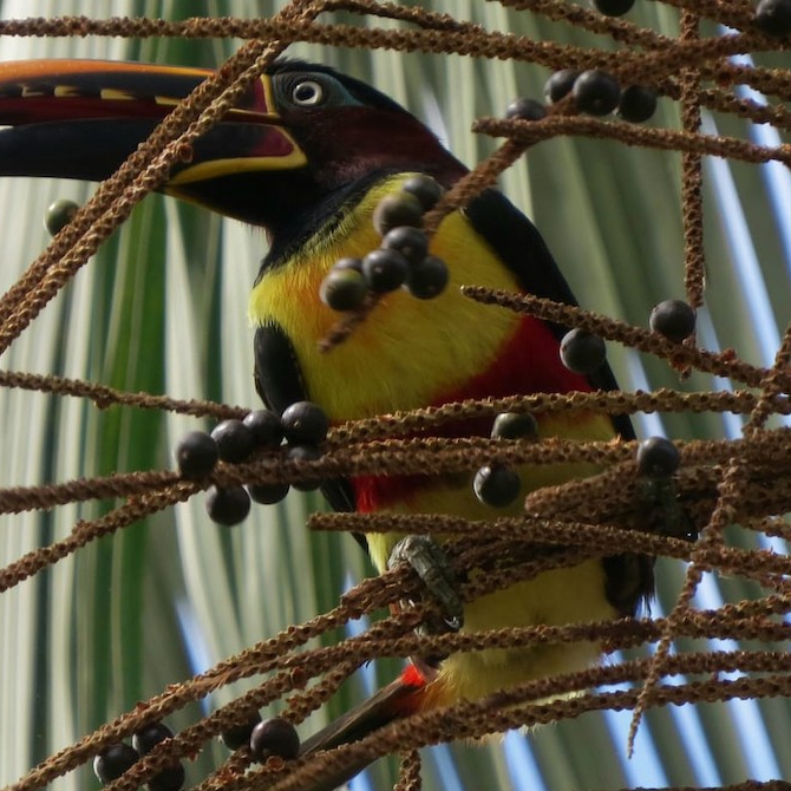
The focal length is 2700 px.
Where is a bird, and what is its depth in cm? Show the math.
Position in the image: (378, 372)
Edge pixels: (151, 67), (527, 677)
Size in the image = sqrt((527 - 151)^2 + (677 - 67)^2) = 717 px
True size: about 18.0 cm
Distance from the camera = focal length * true size / size in the image = 2700 * 18.0 / 717 = 67.8 cm
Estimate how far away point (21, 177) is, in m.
0.616
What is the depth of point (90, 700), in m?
0.575
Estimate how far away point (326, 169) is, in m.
0.723
